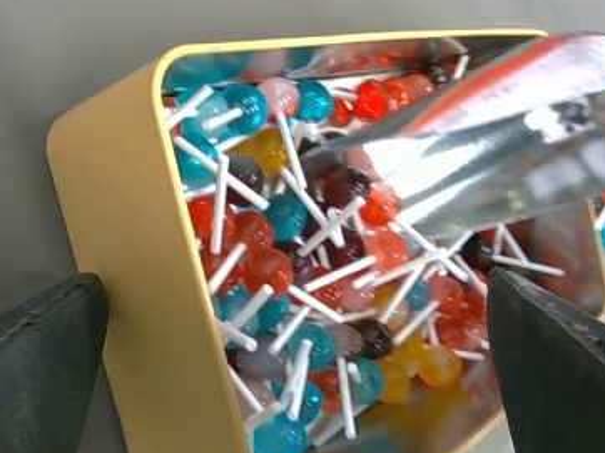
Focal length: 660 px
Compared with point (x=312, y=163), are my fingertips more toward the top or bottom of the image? bottom
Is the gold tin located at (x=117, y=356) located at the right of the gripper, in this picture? no
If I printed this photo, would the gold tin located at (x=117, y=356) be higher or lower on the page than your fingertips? lower
